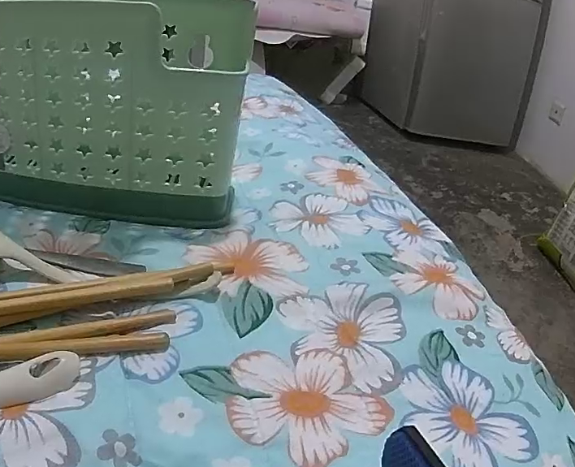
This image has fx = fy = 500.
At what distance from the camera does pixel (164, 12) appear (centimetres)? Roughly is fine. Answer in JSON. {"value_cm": 29}
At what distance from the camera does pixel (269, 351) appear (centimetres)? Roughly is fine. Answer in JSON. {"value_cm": 23}
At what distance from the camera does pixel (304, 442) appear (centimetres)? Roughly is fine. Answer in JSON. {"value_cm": 19}
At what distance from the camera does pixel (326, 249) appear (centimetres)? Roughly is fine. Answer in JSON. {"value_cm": 32}
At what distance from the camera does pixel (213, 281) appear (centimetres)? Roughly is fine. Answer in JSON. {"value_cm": 27}
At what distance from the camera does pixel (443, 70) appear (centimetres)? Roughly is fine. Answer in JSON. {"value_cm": 197}
